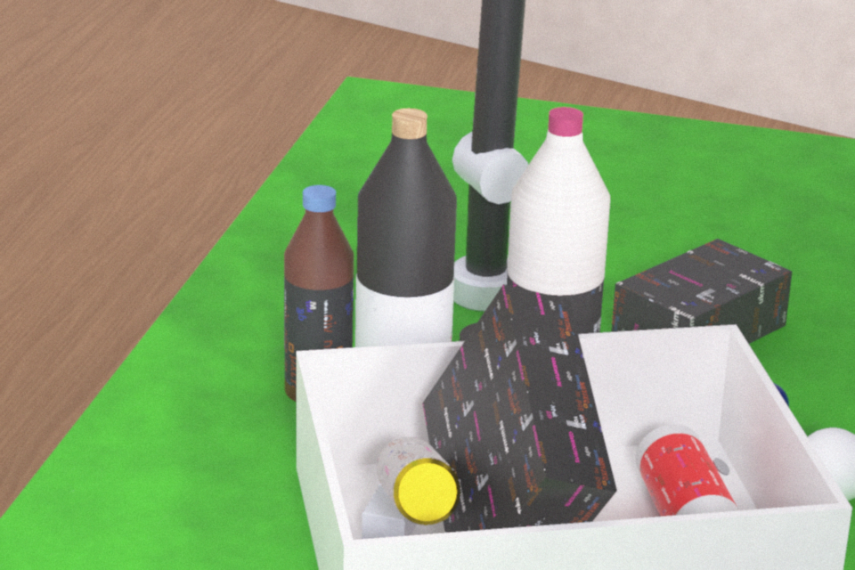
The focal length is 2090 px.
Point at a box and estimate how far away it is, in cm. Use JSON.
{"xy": [521, 419], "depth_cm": 163.7}
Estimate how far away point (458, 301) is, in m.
2.159
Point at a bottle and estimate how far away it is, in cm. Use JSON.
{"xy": [317, 284], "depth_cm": 191.8}
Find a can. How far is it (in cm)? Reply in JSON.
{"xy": [419, 481], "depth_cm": 161.9}
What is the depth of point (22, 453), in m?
3.247
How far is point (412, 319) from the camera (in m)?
1.857
